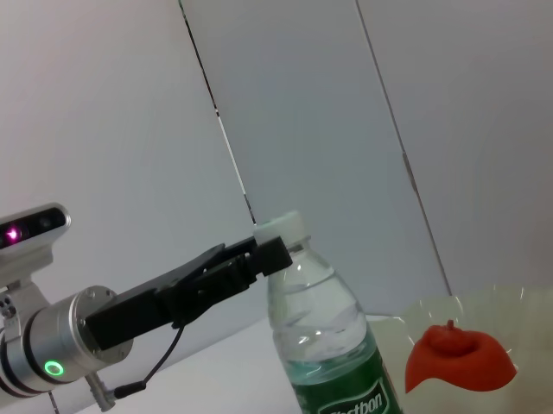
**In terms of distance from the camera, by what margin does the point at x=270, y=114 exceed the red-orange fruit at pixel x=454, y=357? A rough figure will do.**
410 millimetres.

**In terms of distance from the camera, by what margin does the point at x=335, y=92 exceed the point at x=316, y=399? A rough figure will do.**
374 millimetres.

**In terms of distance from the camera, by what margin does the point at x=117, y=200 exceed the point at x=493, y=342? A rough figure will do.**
419 millimetres.

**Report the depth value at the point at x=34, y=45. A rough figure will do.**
806 millimetres.

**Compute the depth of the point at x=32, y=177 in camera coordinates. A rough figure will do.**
784 millimetres.

